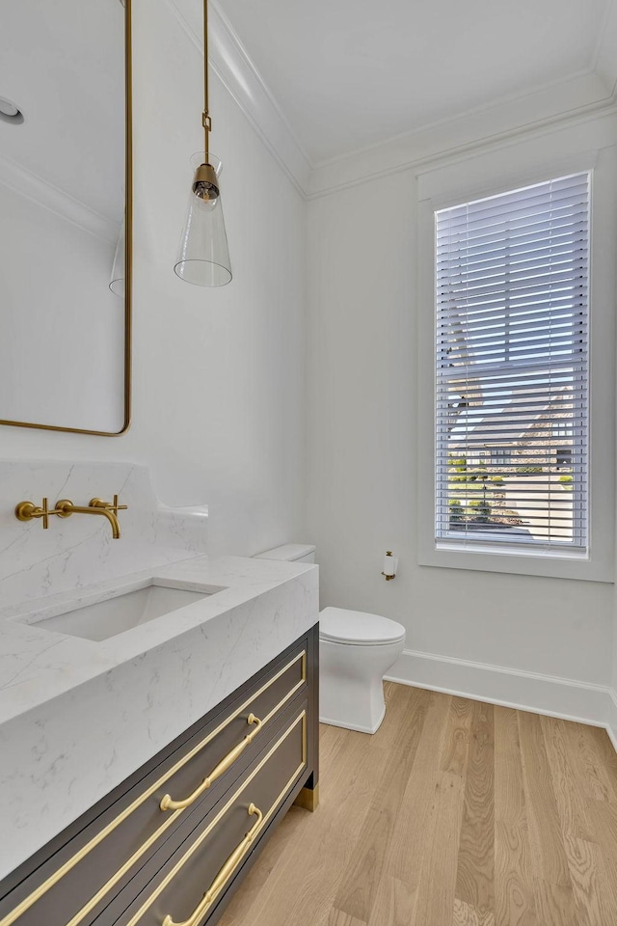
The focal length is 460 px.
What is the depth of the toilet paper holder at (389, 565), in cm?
241.6
